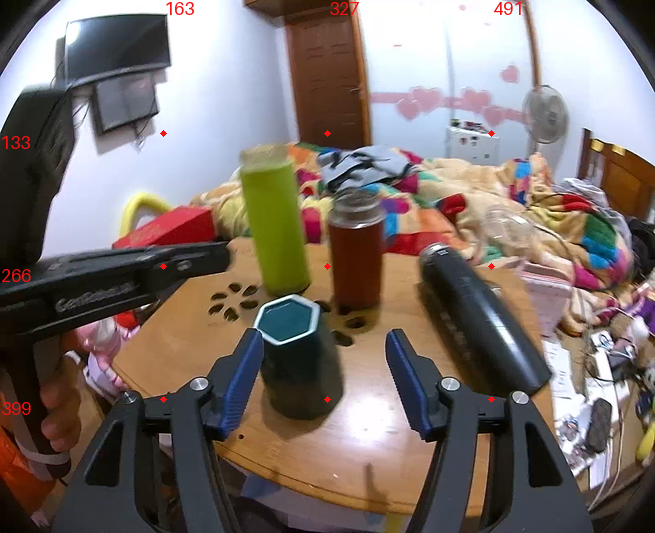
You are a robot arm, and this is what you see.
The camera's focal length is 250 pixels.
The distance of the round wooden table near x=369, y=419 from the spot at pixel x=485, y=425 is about one hundred forty-six millimetres.
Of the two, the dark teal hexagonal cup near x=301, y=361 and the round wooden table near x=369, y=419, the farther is the round wooden table.
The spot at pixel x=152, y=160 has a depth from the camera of one thousand one hundred forty-four millimetres.
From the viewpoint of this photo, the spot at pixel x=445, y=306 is two hundred forty millimetres away.
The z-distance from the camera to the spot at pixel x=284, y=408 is one hundred eighty-five millimetres.
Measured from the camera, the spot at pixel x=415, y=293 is three hundred nine millimetres away.
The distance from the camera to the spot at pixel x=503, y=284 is three hundred two millimetres.
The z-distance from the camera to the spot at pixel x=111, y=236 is nine hundred seventy-seven millimetres.
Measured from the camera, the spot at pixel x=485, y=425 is sixty-one millimetres away.
